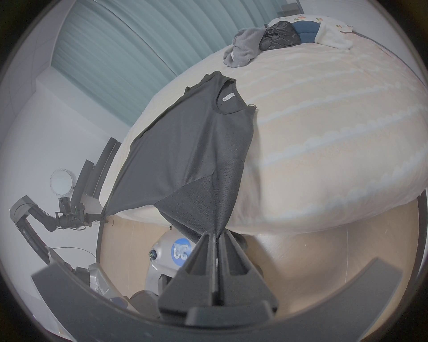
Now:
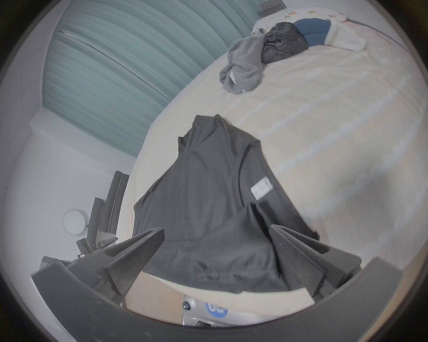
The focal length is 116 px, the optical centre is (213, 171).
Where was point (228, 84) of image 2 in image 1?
[228, 60]
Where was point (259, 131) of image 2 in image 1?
[239, 86]
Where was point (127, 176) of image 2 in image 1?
[120, 143]
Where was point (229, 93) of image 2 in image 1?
[228, 67]
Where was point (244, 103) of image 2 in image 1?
[235, 72]
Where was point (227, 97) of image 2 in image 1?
[225, 69]
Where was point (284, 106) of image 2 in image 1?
[261, 72]
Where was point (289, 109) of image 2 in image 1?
[264, 74]
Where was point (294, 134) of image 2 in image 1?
[261, 85]
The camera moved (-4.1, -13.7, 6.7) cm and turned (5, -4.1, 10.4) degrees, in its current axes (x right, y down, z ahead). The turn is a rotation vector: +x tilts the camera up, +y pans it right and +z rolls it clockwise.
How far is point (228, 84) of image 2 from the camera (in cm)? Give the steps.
Match in image 1: (228, 60)
Lens distortion: too large to triangulate
Depth by eye ≈ 32.0 cm
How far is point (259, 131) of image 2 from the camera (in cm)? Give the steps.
Match in image 1: (239, 86)
Lens distortion: too large to triangulate
Depth by eye ≈ 21.0 cm
